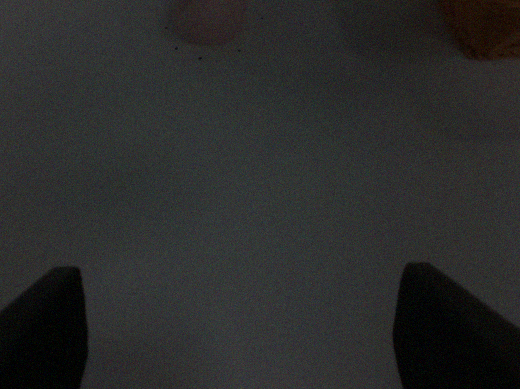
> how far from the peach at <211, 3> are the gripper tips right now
0.357m
